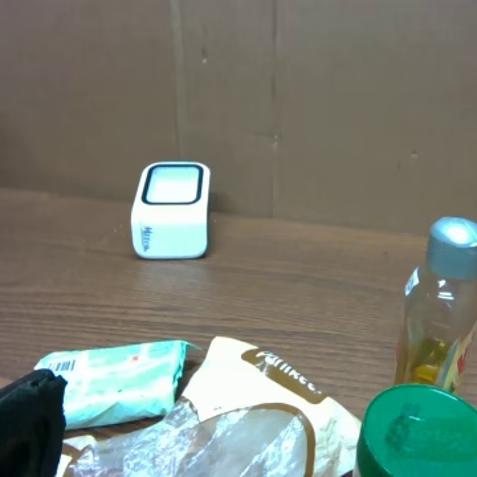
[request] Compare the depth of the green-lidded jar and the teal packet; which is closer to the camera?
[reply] The green-lidded jar is nearer.
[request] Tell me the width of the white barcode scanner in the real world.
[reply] Close to 90mm.
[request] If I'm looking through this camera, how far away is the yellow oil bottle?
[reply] Looks like 238mm.
